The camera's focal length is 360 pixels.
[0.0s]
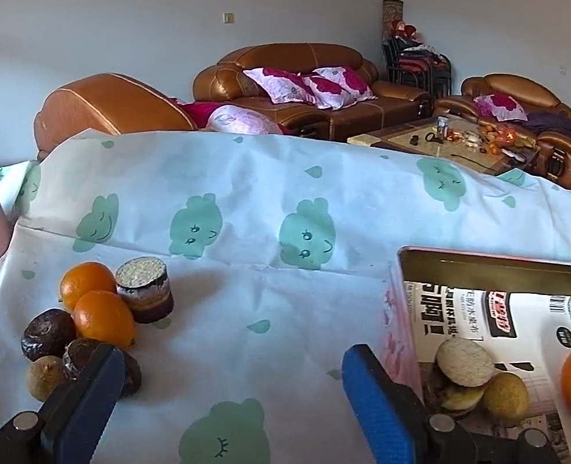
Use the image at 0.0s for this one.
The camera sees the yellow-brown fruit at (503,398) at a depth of 5.4 inches.
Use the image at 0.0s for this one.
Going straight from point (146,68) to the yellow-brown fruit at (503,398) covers 101.6 inches.
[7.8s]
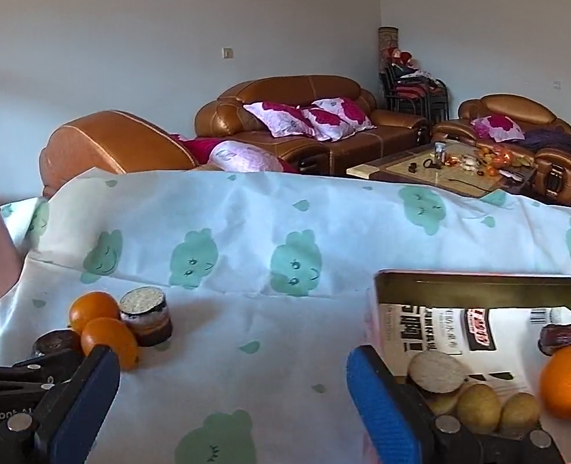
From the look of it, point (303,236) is 12.1 inches from the camera.
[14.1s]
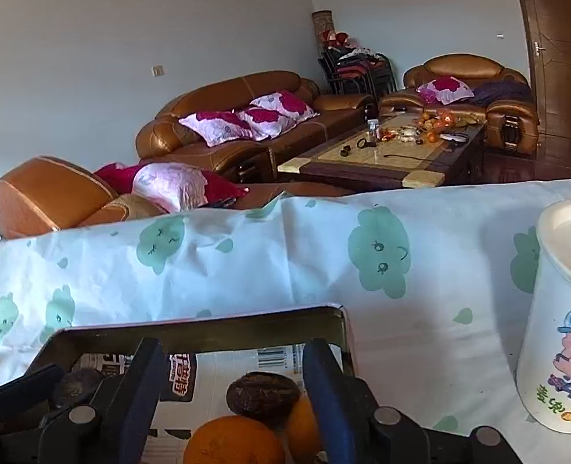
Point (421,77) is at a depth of 132.4 inches.
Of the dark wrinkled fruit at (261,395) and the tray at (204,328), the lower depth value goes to the dark wrinkled fruit.
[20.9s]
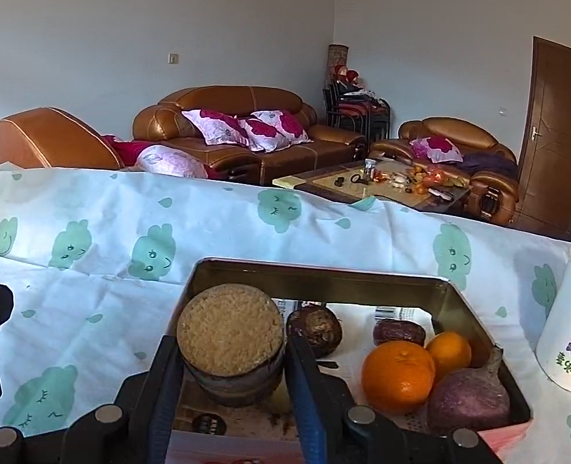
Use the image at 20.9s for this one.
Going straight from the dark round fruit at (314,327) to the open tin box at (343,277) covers 2.0 inches.
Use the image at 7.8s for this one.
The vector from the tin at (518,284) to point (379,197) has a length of 5.6 inches.
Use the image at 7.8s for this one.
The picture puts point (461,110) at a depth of 137.0 inches.
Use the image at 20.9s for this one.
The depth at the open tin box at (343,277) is 10.4 inches.
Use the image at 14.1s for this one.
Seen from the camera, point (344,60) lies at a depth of 143.9 inches.
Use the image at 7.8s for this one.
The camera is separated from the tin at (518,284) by 8.7 inches.
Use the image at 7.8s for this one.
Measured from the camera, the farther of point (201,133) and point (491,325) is point (201,133).
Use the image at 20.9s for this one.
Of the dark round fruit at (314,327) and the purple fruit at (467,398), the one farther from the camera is the dark round fruit.
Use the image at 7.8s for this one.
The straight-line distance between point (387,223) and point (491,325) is 4.8 inches.
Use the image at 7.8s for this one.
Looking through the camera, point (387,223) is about 11.7 inches away.
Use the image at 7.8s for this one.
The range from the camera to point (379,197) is 12.3 inches.
